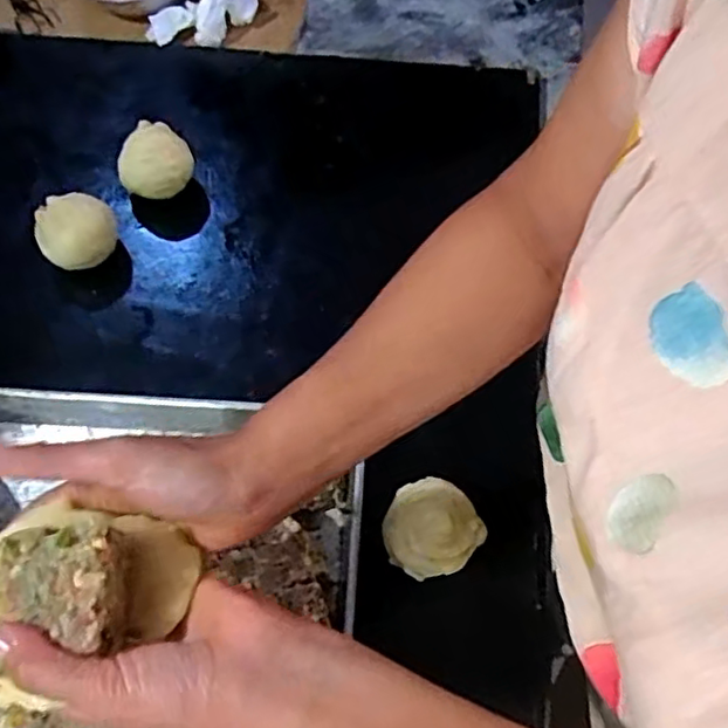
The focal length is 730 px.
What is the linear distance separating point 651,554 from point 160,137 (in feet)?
2.145

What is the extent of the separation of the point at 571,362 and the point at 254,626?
17.5 cm

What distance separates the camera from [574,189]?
1.091 ft

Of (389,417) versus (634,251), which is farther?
(389,417)

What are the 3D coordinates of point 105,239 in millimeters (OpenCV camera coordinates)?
(-256, -124, 724)

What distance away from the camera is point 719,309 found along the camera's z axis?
0.247m

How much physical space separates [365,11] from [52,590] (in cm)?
90.0

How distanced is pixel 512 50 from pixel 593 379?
77.8cm

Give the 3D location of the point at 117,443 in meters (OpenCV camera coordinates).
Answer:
(-0.114, 0.036, 0.336)

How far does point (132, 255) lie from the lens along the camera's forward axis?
757mm

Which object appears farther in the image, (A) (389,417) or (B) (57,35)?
(B) (57,35)

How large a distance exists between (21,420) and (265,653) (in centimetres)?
43.9

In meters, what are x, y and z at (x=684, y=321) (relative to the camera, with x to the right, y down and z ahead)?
(0.114, -0.015, 0.259)

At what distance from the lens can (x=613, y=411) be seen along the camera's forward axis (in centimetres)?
29.0

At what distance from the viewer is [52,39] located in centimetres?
92.7

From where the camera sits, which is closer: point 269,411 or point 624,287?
point 624,287

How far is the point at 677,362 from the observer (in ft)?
0.866

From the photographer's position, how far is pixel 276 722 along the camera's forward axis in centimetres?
29.0

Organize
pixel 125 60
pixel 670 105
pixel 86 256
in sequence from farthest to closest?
pixel 125 60 → pixel 86 256 → pixel 670 105

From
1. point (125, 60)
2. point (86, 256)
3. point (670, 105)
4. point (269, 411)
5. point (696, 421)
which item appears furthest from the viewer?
point (125, 60)

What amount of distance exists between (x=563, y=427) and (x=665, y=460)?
0.178 ft

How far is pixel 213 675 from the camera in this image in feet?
0.981

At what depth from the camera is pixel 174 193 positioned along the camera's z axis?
781 mm
